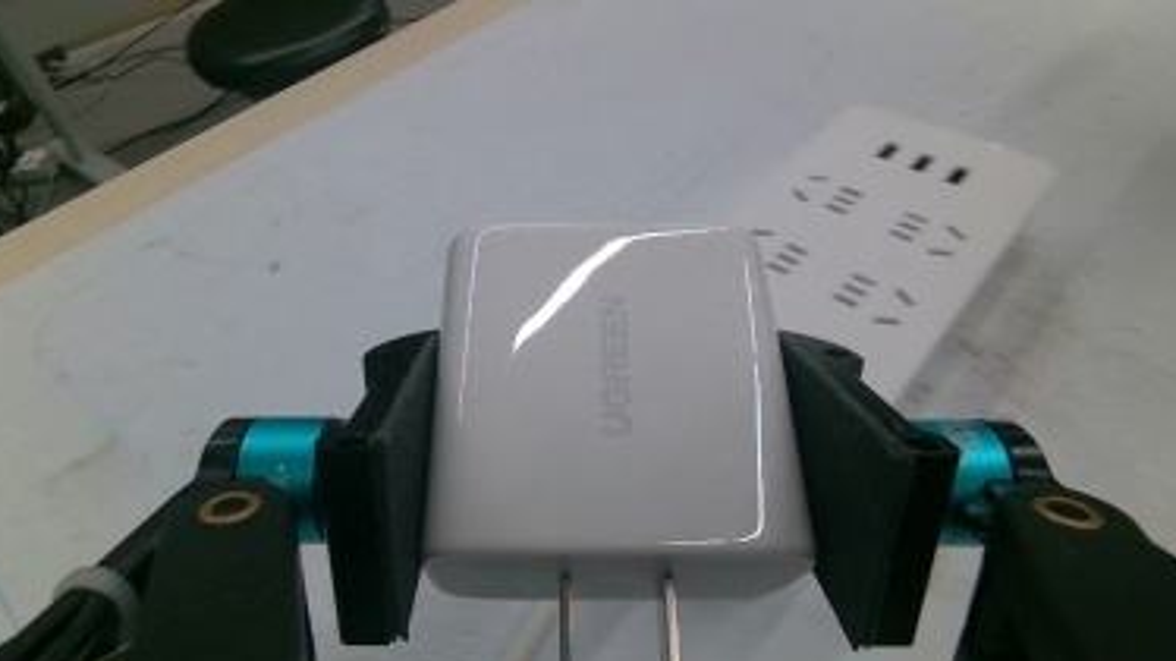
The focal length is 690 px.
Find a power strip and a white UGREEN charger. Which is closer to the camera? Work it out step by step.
Power strip: pixel (897, 221), depth ≈ 24.8 cm
White UGREEN charger: pixel (608, 410), depth ≈ 9.3 cm
Comparison: 9.3 < 24.8
Answer: white UGREEN charger
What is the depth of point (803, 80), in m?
0.37
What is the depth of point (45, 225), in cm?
34.6
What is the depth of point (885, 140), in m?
0.28
